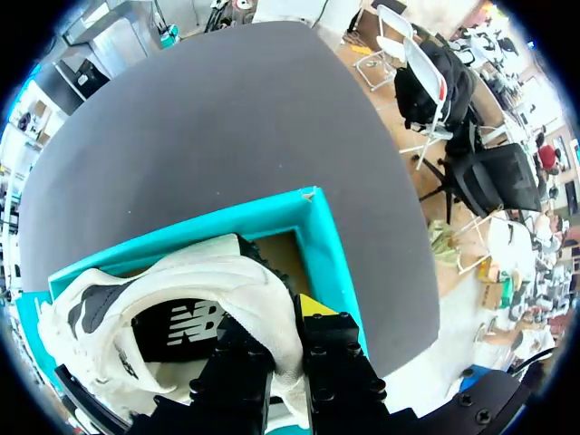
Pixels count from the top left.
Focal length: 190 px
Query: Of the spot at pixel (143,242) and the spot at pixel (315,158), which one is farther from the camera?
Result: the spot at pixel (315,158)
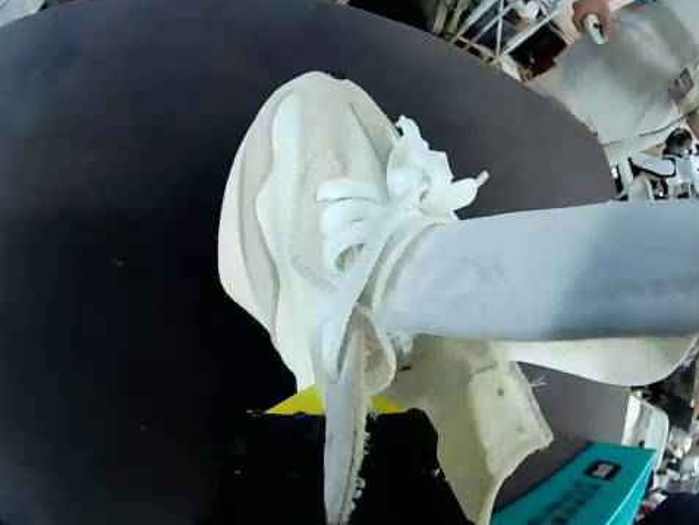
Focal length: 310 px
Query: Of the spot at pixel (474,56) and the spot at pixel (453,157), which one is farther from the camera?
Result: the spot at pixel (474,56)
